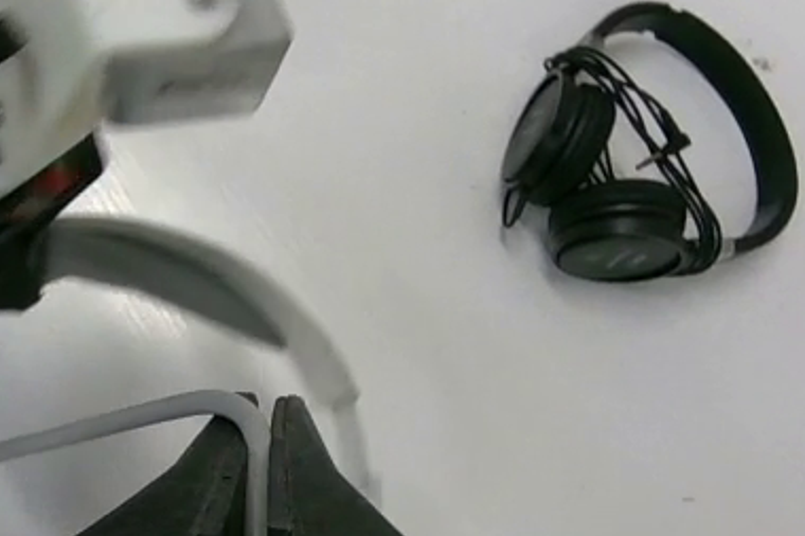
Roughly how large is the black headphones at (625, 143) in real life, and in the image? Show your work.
Physical size ≈ 13.4 cm
Opposite edges: (559, 54), (714, 264)
Size in pixels = sqrt((714 - 559)^2 + (264 - 54)^2) = 261 px
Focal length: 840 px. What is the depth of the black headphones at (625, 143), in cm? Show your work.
Depth = focal length * physical size / size in pixels = 840 * 13.4 / 261 = 43.1 cm
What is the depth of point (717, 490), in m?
0.44
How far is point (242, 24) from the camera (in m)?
0.17
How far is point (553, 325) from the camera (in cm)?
45.5
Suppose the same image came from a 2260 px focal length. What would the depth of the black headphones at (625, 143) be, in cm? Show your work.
Depth = focal length * physical size / size in pixels = 2260 * 13.4 / 261 = 116.0 cm
